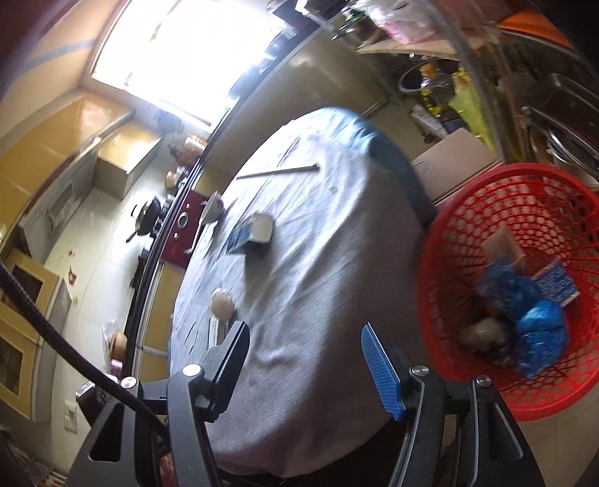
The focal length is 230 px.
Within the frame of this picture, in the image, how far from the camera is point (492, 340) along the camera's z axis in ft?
0.482

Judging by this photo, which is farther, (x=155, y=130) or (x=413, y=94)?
(x=155, y=130)

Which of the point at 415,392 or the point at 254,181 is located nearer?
the point at 415,392

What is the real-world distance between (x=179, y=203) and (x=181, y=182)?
1.945 ft

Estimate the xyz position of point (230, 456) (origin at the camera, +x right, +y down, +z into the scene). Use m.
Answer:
(-0.104, 0.277, 0.234)

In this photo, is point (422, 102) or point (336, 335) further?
point (422, 102)

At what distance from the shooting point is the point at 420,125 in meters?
0.804

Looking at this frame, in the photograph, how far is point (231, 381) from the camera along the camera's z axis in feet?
0.263

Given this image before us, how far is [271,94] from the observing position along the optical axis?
3.879ft

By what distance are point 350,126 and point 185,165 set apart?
2044 millimetres

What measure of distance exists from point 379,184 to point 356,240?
0.211 feet

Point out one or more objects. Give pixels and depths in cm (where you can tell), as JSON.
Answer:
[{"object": "blue box", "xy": [249, 234], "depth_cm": 34.0}, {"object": "table", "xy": [330, 300], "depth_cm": 21.2}, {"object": "small carton", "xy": [558, 287]}, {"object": "basket", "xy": [468, 232], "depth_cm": 21.3}]

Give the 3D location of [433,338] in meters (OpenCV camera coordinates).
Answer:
(0.115, 0.065, 0.172)

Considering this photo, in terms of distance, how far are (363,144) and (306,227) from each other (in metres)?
0.131

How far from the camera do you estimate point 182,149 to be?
5.857ft

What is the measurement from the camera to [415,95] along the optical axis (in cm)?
57.0

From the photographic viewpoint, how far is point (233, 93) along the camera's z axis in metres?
1.228

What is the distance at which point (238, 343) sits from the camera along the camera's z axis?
97 millimetres
